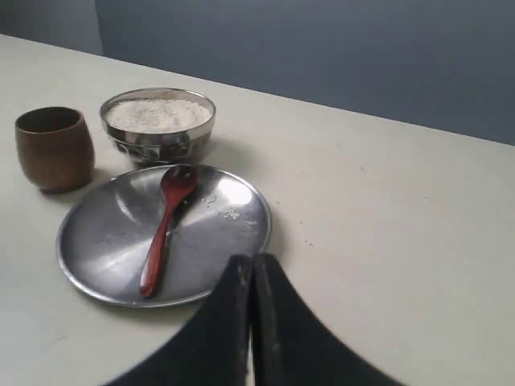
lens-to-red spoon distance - 44.1cm
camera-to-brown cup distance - 40.2cm
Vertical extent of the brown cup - 8.1cm
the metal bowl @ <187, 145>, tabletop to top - 6.1cm
